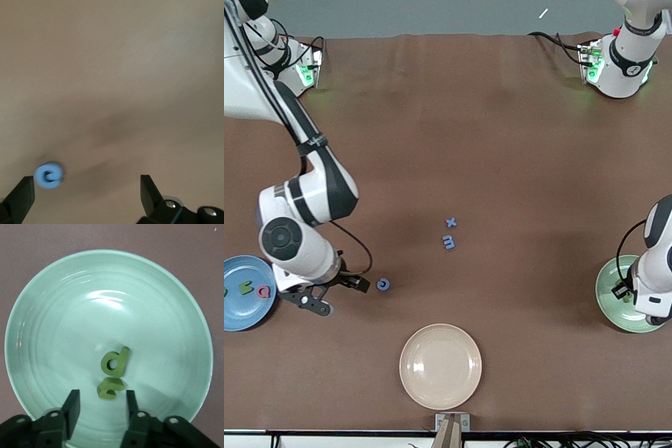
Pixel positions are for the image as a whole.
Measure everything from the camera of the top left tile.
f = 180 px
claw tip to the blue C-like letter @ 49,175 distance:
0.080 metres.
